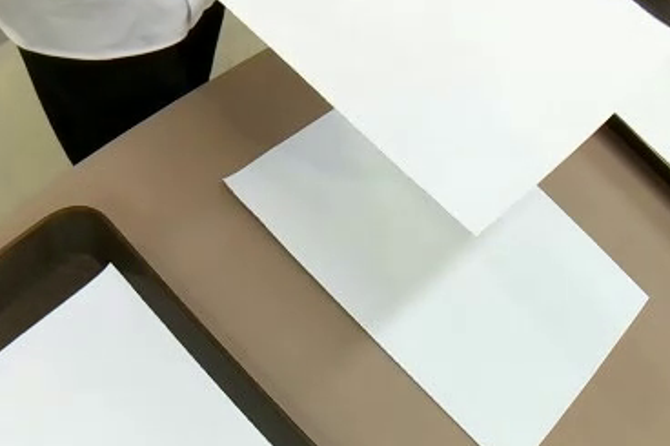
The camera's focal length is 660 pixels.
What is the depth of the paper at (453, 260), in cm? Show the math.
Real size ≈ 29.4 cm
Opposite edges: (315, 122), (582, 389)
Apparent size = √((582 - 315)² + (389 - 122)²) = 378 px
Distance = focal length · real size / apparent size = 660 · 29.4 / 378 = 51.3 cm
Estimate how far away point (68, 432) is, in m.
0.373
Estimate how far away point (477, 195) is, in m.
0.313
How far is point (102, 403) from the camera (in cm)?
38.5
